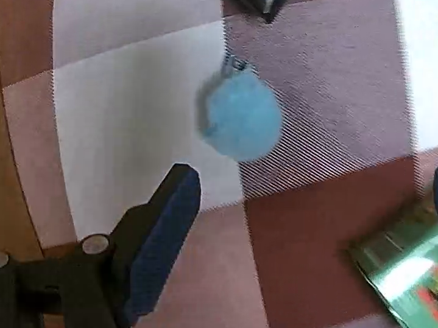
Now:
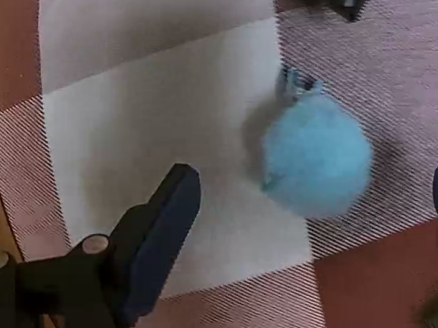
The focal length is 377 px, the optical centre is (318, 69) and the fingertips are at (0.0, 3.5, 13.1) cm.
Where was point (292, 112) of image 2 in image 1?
[228, 83]
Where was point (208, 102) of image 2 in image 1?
[172, 77]
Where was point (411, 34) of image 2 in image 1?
[322, 35]
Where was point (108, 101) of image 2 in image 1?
[101, 76]
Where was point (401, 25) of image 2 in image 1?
[315, 28]
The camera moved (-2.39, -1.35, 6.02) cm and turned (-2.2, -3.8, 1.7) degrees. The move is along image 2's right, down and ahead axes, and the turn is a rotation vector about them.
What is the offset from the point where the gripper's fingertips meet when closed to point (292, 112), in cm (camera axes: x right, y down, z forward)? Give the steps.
In image 1: (228, 83)
Lens distortion: small
Without the rotation = (228, 83) rotated by (2.2, 3.8, -1.7) degrees = (254, 71)
Shift in y = 71 - 112 = -41 px
Pixels from centre = 71 - 69 = 2 px
Depth = (focal length × move down - pixels from centre × move ahead) / shift = (377 × (-1.35) - 2 × 6.02) / (-41) = (-508.95 - 12.04) / (-41) = -520.99 / (-41) = 12.7 cm
Right of the camera = (x - centre x) × depth / focal length = (292 - 318) × 12.7 / 377 = -0.9 cm
Down from the camera = (y - centre y) × depth / focal length = (112 - 69) × 12.7 / 377 = 1.4 cm
Offset = (right, down, depth) - fingertips = (-0.9, 1.4, 12.7) - (0.0, 3.5, 13.1) = (-0.9, -2.1, -0.4) cm
Is that point where the fingertips would close? no
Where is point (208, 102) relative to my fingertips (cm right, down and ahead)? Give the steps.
In image 1: (172, 77)
Lens distortion: small
Without the rotation = (172, 77) rotated by (2.2, 3.8, -1.7) degrees = (200, 66)
Shift in y = 66 - 102 = -36 px
Pixels from centre = 66 - 69 = -3 px
Depth = (focal length × move down - pixels from centre × move ahead) / shift = (377 × (-1.35) - (-3) × 6.02) / (-36) = (-508.95 - (-18.06)) / (-36) = -490.89 / (-36) = 13.6 cm
Right of the camera = (x - centre x) × depth / focal length = (208 - 318) × 13.6 / 377 = -4.0 cm
Down from the camera = (y - centre y) × depth / focal length = (102 - 69) × 13.6 / 377 = 1.2 cm
Offset = (right, down, depth) - fingertips = (-4.0, 1.2, 13.6) - (0.0, 3.5, 13.1) = (-4.0, -2.3, 0.5) cm
Is that point where the fingertips would close? no
